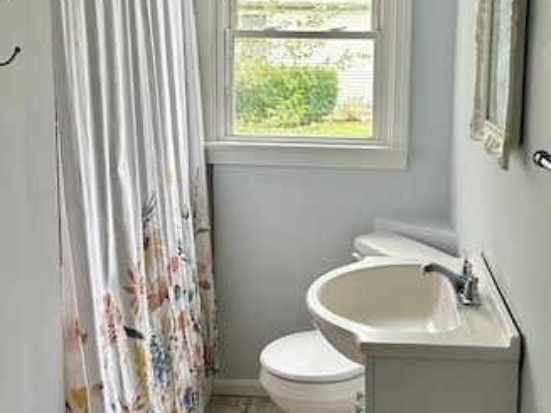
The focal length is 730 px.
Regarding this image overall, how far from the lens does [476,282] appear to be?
76.6 inches

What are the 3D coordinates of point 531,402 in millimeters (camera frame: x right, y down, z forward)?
(544, 412, 1552)

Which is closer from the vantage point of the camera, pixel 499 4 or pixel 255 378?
pixel 499 4

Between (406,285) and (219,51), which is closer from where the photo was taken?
(406,285)

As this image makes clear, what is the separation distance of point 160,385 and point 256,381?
971 mm

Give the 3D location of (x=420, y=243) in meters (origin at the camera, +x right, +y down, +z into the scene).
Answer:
(0.57, 0.14, 2.86)

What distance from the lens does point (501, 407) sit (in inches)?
66.4

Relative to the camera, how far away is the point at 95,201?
1.87 m

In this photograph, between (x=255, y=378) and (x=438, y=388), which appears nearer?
(x=438, y=388)

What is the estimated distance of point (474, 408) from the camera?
1698 mm

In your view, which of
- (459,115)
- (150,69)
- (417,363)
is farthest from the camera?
(459,115)

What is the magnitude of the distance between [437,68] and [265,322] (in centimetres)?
132

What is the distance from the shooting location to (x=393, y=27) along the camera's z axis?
9.50 feet

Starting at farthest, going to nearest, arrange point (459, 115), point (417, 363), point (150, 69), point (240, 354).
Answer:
point (240, 354)
point (459, 115)
point (150, 69)
point (417, 363)

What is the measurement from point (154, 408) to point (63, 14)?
3.99 ft

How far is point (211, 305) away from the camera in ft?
10.1

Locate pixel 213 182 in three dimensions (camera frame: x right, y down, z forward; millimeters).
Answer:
(-264, -104, 3137)

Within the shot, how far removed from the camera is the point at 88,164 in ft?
5.97

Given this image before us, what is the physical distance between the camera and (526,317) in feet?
5.19

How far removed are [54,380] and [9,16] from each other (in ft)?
2.68

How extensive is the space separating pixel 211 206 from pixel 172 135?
680mm

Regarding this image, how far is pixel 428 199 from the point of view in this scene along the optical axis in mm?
3027

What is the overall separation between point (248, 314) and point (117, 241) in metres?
1.30
